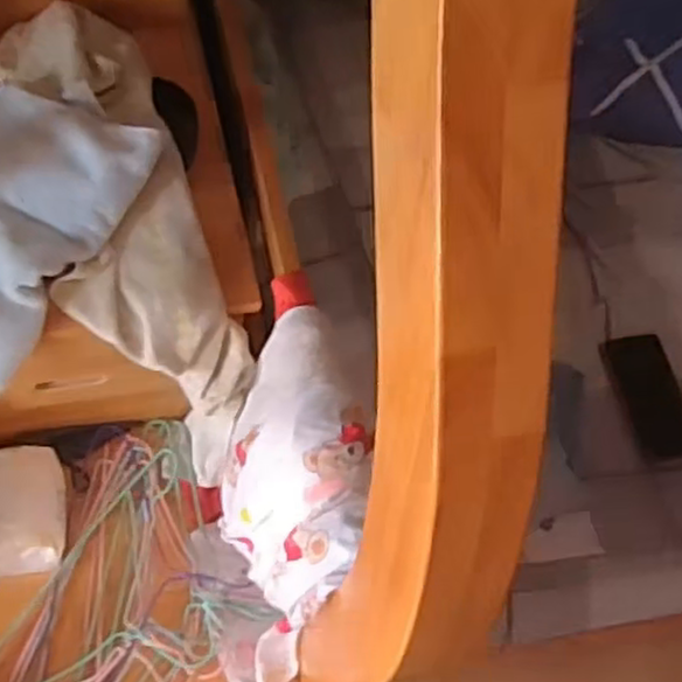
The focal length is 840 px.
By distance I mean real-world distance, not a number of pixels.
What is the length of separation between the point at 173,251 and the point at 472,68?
496 mm

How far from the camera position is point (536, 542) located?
959 mm

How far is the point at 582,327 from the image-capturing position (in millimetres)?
1055

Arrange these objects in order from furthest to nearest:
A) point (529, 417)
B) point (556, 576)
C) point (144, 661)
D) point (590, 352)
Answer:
point (590, 352) > point (556, 576) > point (144, 661) > point (529, 417)

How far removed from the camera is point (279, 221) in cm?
84.9

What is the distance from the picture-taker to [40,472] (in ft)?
3.00

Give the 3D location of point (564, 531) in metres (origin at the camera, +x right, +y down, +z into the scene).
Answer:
(0.244, 0.222, 0.970)

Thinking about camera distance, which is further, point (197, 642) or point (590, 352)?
point (590, 352)

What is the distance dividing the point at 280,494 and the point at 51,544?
32.5 centimetres

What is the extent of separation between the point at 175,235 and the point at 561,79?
50.6 centimetres

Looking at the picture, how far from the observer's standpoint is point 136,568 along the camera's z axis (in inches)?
36.27

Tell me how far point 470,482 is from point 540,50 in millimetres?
189

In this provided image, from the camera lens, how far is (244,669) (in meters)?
0.91

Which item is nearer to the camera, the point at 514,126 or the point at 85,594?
the point at 514,126

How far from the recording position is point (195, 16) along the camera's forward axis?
0.93 metres

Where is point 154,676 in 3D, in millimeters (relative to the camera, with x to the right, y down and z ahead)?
(-207, 372, 866)

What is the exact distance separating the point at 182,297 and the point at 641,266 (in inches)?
25.27

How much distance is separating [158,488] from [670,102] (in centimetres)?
80.7

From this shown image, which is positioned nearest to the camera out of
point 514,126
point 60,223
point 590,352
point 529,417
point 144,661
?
point 514,126

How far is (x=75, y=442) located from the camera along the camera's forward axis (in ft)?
3.16

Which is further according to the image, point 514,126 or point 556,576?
point 556,576

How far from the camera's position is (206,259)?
31.57 inches

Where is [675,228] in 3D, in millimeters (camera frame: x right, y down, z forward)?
(425, -136, 1202)
